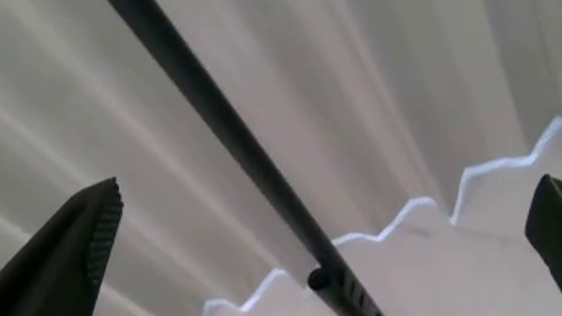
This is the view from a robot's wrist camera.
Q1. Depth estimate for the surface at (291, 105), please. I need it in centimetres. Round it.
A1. 110 cm.

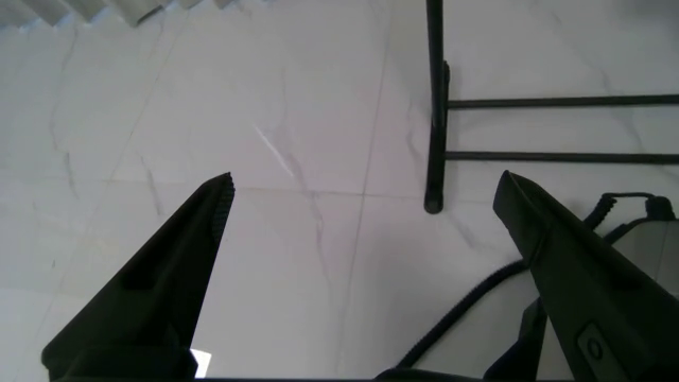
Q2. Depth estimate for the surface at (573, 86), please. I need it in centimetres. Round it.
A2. 78 cm.

